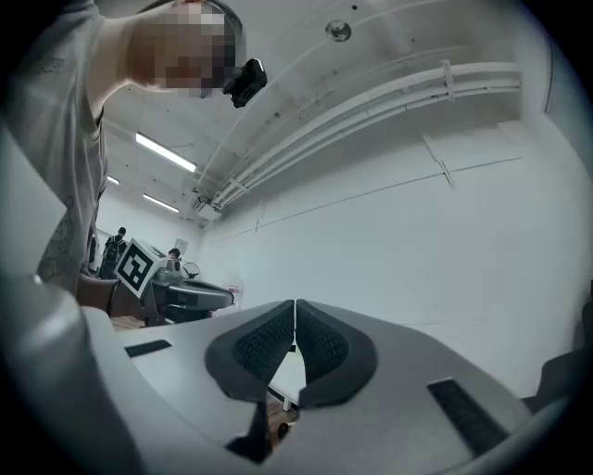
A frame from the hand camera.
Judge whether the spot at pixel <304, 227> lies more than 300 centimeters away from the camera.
No.

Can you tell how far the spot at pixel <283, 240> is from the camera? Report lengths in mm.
1693 millimeters.

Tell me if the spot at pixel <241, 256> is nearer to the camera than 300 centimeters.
Yes.

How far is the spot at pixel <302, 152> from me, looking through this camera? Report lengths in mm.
1501 millimeters.

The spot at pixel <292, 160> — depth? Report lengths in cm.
159.2 centimeters.

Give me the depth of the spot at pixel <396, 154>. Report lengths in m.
1.131 meters.

